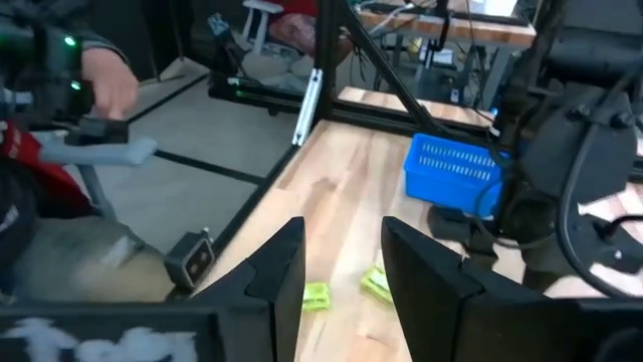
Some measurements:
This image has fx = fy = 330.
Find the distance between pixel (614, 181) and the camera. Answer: Looks like 21.7 centimetres.
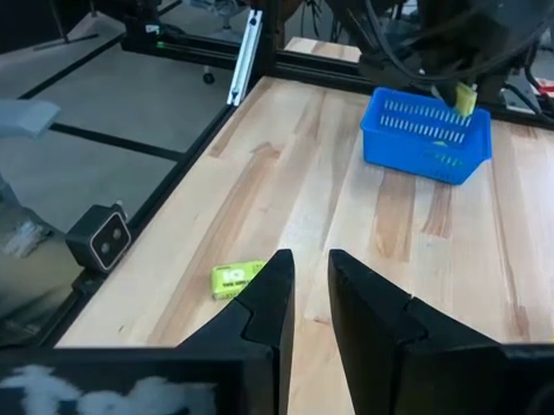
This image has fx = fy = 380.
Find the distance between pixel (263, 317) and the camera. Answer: Looks like 6.7 centimetres.
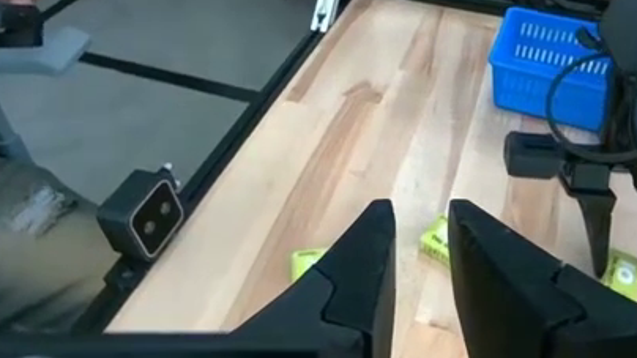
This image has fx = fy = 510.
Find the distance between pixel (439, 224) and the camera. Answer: Looks like 37.8 centimetres.
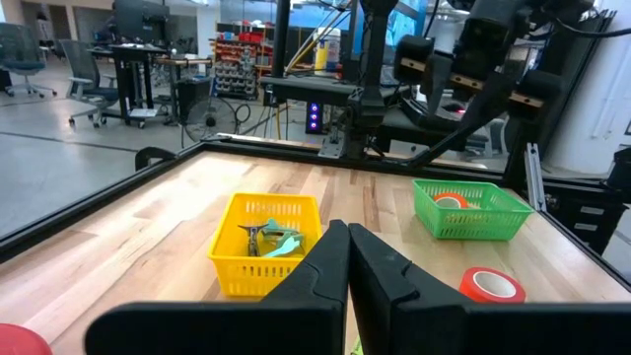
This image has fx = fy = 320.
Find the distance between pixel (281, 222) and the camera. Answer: Looks like 45.6 centimetres.
